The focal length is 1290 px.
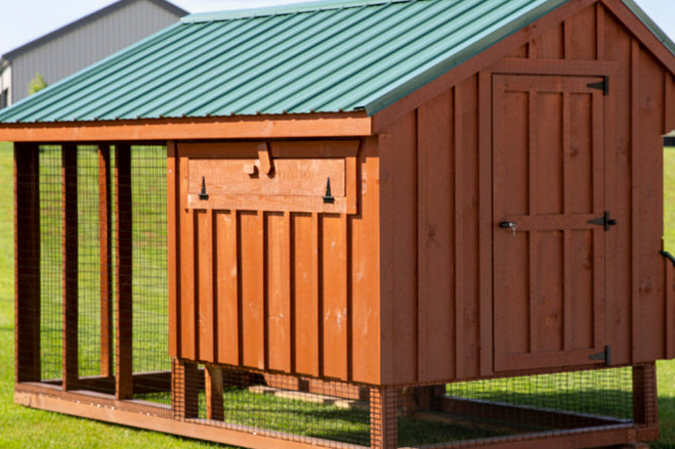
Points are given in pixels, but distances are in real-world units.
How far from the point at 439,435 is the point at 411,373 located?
2387mm

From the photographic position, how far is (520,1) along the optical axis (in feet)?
29.7

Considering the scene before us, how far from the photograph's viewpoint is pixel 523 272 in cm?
874

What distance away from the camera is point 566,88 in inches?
353

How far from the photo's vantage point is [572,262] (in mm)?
8927

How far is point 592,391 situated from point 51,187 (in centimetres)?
2203

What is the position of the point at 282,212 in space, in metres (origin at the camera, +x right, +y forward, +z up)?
(-0.38, 8.80, 0.08)

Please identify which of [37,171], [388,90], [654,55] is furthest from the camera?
[37,171]

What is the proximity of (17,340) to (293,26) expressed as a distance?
376 cm

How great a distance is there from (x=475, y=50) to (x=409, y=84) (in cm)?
65

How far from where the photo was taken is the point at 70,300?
1128cm

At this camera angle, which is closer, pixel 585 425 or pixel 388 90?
pixel 388 90

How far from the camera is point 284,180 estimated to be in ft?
28.7

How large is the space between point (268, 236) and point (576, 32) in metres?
2.61

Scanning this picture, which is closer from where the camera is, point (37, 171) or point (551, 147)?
point (551, 147)

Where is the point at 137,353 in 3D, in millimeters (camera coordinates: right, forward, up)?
(-2461, 16001, -1590)

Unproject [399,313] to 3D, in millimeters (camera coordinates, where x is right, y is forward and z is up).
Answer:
(396, 8157, -564)

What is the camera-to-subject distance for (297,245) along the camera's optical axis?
28.5ft

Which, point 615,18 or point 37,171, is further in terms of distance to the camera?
point 37,171

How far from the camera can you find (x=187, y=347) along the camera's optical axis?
9632mm

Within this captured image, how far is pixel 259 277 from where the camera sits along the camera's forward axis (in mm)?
8989

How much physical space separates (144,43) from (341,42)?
3.40m

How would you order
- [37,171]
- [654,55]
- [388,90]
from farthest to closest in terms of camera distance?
[37,171], [654,55], [388,90]
